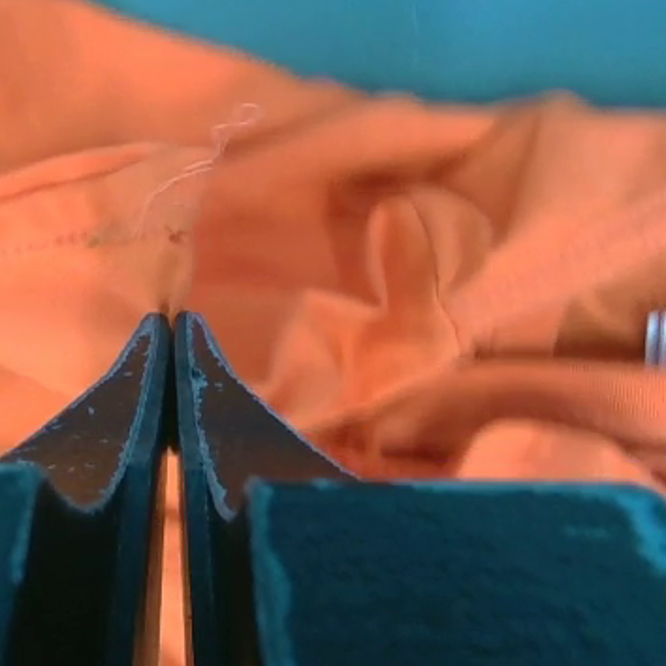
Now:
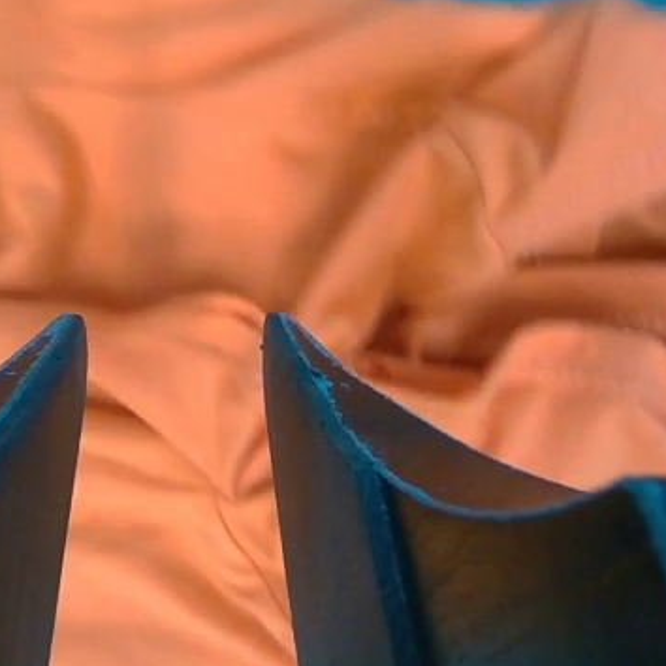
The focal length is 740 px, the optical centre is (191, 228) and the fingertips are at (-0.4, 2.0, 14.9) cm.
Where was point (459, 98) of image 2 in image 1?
[416, 191]
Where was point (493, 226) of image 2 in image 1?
[448, 312]
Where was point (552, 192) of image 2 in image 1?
[504, 277]
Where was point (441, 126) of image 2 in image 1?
[396, 220]
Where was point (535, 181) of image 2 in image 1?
[487, 268]
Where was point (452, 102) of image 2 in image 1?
[409, 195]
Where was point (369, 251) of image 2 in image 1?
[326, 339]
